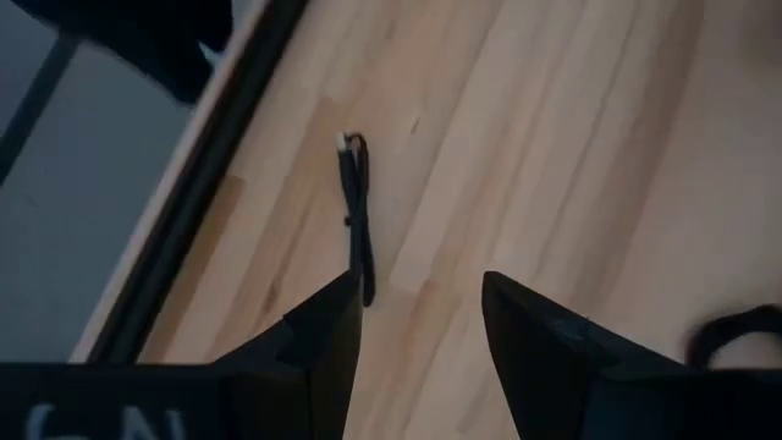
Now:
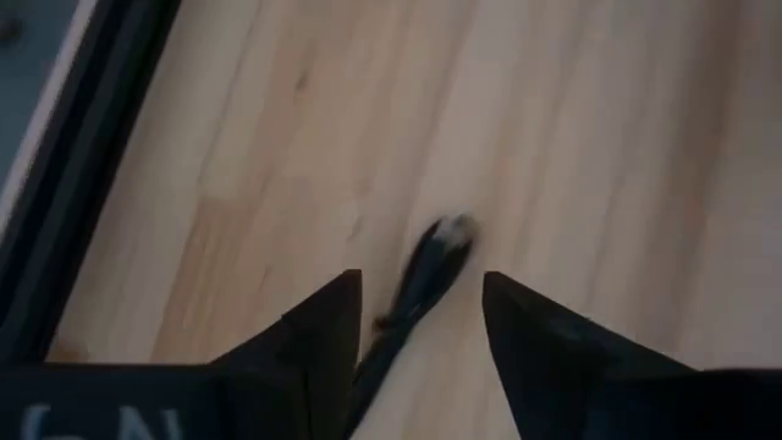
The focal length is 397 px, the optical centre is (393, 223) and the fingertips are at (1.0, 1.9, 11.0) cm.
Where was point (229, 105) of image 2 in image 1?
[343, 41]
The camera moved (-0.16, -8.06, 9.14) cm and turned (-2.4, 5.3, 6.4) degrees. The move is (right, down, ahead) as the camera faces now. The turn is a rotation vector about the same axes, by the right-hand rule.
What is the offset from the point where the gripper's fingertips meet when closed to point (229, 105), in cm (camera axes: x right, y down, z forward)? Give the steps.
In image 1: (343, 41)
Lens distortion: small
Corrected for the turn = (343, 41) rotated by (2.4, -5.3, -6.4) degrees = (282, 26)
Parallax in y = 26 - 105 = -79 px
Pixels from centre = 26 - 223 = -197 px
Depth = (focal length × move down - pixels from centre × move ahead) / parallax = (397 × (-8.06) - (-197) × 9.14) / (-79) = (-3199.82 - (-1800.58)) / (-79) = -1399.24 / (-79) = 17.7 cm
Right of the camera = (x - centre x) × depth / focal length = (229 - 393) × 17.7 / 397 = -7.3 cm
Down from the camera = (y - centre y) × depth / focal length = (105 - 223) × 17.7 / 397 = -5.3 cm
From the fingertips = (right, down, depth) - fingertips = (-7.3, -5.3, 17.7) - (1.0, 1.9, 11.0) = (-8.3, -7.2, 6.7) cm
Between the fingers? no
